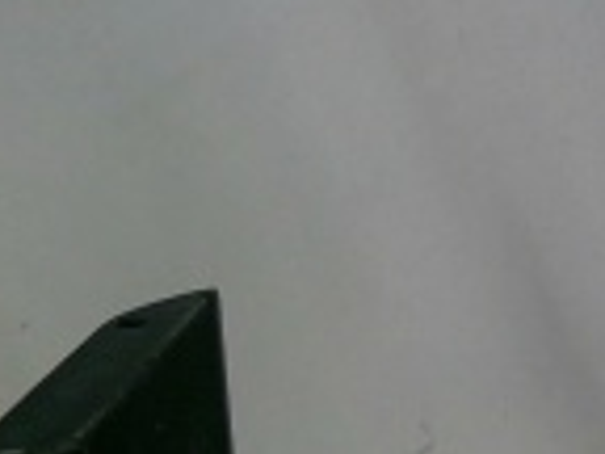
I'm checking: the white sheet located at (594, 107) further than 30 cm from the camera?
Nope
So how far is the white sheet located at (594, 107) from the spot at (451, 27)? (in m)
0.041 m
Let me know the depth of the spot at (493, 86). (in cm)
22.5 cm
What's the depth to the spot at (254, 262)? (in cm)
23.6 cm
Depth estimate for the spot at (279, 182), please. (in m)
0.236 m
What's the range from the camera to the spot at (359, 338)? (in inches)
8.9 in
